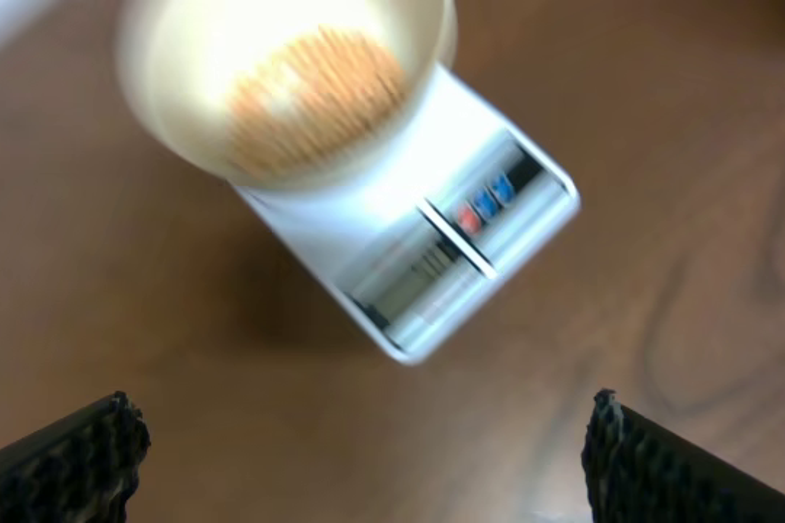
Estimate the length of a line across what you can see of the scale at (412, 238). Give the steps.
Real size ≈ 15.6 cm
Edges: (320, 283), (501, 115)
Apparent size = √((501 - 320)² + (283 - 115)²) = 247 px
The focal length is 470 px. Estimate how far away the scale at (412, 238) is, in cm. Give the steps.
Distance = focal length · real size / apparent size = 470 · 15.6 / 247 = 29.7 cm
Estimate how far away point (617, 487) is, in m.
0.09
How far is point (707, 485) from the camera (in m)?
0.07
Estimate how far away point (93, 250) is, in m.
0.34
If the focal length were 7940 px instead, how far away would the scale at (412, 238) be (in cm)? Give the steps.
Distance = focal length · real size / apparent size = 7940 · 15.6 / 247 = 501.5 cm
